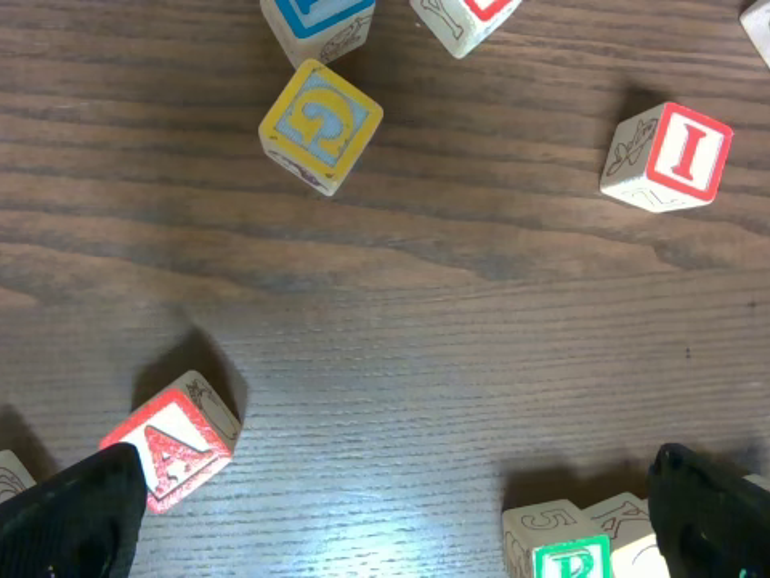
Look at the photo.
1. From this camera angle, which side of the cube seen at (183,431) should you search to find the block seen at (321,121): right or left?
Right.
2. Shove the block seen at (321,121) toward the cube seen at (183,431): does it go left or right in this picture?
Left.
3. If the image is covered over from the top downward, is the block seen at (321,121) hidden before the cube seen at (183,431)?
Yes.
